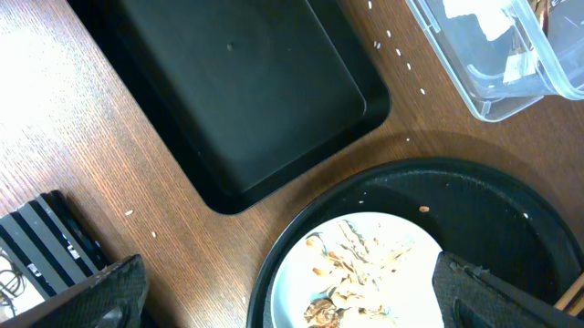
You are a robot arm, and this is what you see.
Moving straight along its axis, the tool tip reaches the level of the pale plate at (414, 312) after 14.4 cm.
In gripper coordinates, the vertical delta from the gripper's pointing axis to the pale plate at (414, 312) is 21.1 cm down.
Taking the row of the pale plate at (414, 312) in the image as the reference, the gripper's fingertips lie above it.
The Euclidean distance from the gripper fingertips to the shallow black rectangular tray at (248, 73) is 23.0 cm.
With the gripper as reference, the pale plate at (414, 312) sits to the right.
